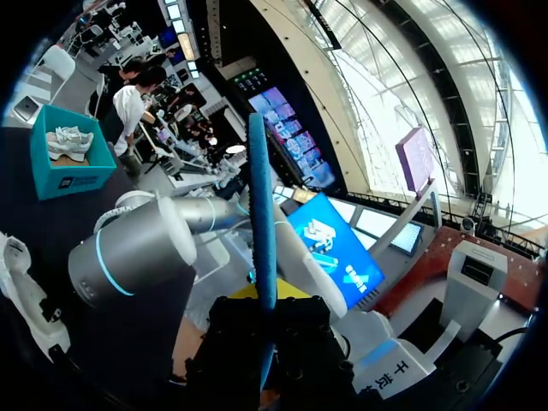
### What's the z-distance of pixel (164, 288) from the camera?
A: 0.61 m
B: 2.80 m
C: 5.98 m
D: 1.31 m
A

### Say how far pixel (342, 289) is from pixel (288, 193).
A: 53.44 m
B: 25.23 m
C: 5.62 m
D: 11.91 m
C

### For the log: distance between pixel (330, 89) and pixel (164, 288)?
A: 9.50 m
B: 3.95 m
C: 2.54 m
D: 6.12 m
D

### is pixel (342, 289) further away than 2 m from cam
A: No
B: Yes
A

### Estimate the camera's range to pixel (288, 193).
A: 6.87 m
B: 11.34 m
A

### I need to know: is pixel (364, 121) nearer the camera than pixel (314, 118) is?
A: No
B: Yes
B

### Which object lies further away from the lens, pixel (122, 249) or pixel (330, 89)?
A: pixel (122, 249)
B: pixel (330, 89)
B

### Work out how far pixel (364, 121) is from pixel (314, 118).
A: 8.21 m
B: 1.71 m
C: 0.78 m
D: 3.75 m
B

